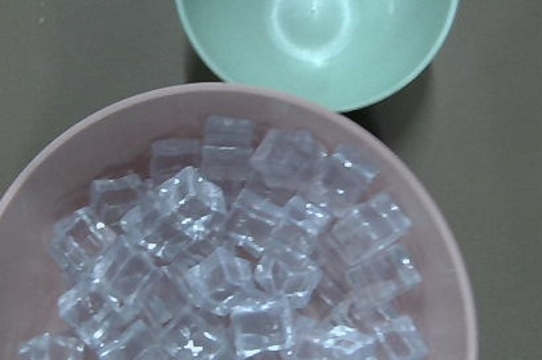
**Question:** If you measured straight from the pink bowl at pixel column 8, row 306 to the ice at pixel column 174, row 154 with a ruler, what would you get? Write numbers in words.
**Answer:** ten centimetres

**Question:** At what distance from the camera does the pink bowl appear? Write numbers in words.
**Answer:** twenty-six centimetres

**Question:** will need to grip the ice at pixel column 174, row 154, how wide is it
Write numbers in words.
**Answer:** two centimetres

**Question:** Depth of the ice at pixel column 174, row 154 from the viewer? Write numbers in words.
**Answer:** twenty-nine centimetres

